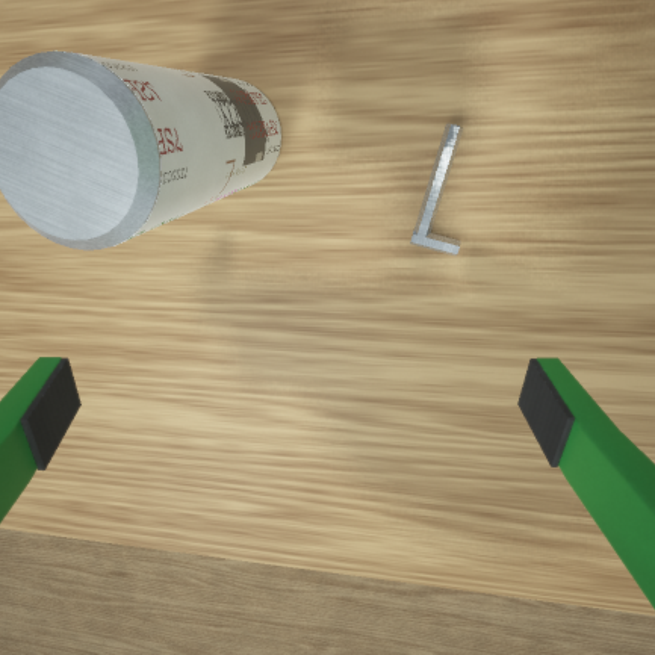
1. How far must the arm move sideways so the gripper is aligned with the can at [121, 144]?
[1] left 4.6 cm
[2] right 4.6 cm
1
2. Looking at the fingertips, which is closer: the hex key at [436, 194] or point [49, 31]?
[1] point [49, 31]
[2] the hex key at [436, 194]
2
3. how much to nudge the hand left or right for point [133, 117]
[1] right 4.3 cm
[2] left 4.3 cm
2
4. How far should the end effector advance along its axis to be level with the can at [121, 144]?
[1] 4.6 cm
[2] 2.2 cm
1
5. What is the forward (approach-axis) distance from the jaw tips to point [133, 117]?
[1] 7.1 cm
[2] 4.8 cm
2
